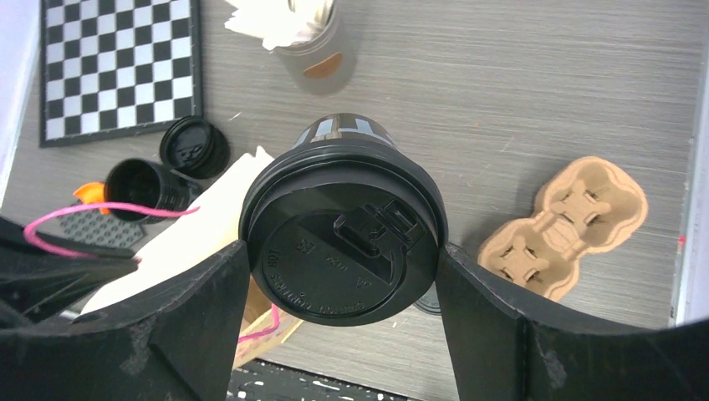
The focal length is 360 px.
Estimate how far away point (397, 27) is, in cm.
57.7
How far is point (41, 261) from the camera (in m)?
0.26
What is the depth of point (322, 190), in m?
0.13
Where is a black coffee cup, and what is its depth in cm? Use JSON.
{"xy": [343, 225], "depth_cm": 13.4}
